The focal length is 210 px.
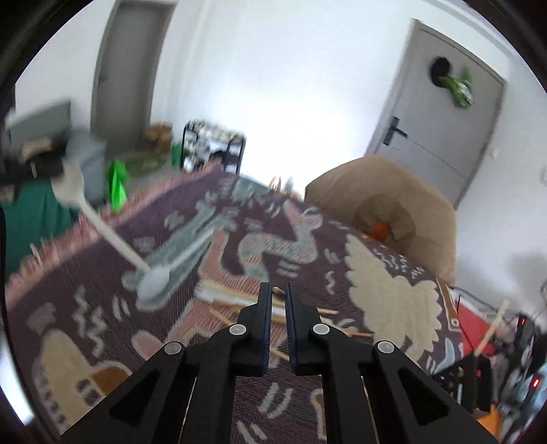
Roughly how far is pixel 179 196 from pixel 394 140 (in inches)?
58.04

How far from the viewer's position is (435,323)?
0.947ft

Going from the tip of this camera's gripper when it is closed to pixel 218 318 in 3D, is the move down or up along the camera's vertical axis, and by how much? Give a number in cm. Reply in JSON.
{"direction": "down", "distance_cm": 5.7}

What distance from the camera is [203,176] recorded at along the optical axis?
0.46m

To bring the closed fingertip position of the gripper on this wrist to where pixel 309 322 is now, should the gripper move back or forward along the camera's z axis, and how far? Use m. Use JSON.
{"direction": "back", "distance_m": 0.047}

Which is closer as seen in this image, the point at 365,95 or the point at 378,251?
the point at 378,251

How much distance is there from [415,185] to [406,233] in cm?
15.6

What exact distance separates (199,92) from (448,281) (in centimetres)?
238.7

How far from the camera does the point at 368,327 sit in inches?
10.26

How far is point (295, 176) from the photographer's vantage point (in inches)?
68.55

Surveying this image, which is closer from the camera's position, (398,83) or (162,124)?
(398,83)

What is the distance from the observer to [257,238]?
13.65 inches

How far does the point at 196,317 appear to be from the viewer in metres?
0.21

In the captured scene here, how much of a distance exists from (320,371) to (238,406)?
15.2 centimetres

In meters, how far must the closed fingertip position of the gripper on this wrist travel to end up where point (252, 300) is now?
0.13

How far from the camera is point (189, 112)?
1851 mm

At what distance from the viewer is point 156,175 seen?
1.77m

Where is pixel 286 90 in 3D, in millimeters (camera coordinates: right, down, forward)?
(76, -1148, 1383)

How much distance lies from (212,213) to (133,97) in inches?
95.70

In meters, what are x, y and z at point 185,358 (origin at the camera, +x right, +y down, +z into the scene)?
(-0.032, 0.043, 0.060)

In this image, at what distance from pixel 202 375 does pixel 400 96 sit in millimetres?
1674

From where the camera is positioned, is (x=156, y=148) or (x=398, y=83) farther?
(x=156, y=148)

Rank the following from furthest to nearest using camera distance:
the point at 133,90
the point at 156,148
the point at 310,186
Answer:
the point at 156,148
the point at 133,90
the point at 310,186

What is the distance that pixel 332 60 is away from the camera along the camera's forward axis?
111.0 centimetres

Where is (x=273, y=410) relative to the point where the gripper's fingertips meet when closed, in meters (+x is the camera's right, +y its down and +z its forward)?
(-0.005, 0.134, 0.024)

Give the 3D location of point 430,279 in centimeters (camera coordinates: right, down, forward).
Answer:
(36.6, 10.6, 39.8)

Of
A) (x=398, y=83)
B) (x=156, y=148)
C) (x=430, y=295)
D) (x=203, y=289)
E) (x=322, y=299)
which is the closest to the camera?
(x=203, y=289)
